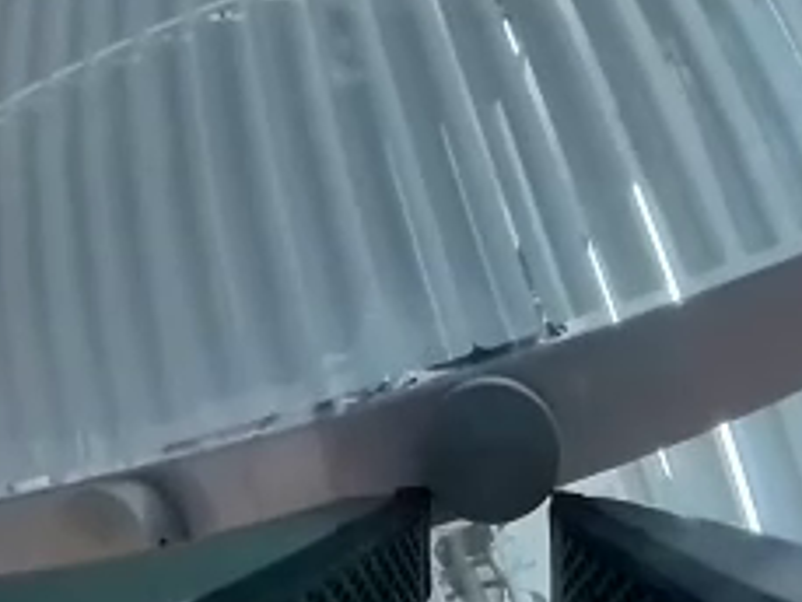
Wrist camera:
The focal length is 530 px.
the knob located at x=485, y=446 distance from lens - 4.1 inches.
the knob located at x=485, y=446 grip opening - 1.1 inches.
